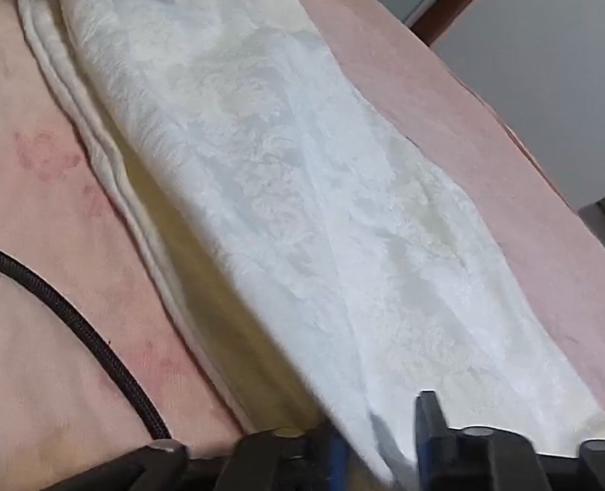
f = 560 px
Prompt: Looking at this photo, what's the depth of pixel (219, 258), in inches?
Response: ~5.3 in

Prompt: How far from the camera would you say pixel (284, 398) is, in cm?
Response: ~12.9 cm

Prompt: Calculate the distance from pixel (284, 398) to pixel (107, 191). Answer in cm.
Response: ~8.2 cm

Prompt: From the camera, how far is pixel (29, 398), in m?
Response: ~0.111 m

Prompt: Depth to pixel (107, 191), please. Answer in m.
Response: ~0.161 m

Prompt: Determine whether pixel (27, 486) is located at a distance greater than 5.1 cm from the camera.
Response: yes

